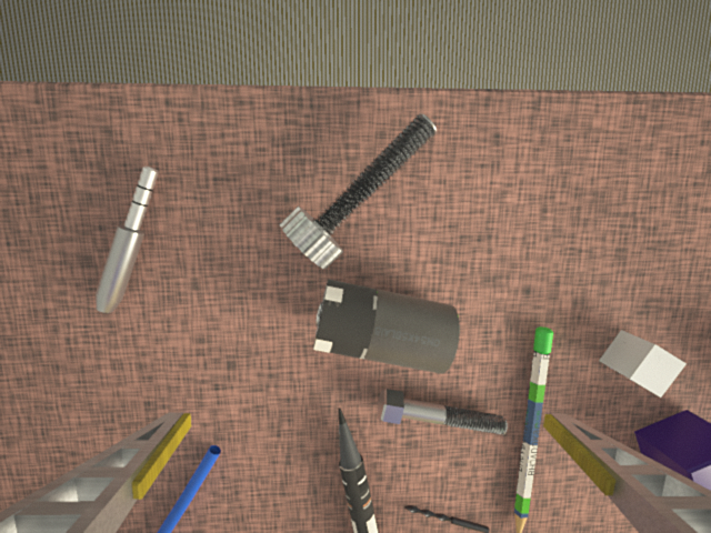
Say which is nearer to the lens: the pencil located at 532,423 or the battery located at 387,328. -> battery
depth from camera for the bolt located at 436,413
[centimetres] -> 17.7
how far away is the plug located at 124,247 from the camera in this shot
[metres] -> 0.157
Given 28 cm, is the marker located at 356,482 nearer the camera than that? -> Yes
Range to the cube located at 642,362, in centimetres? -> 16.9
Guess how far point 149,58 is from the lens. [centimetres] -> 87.9
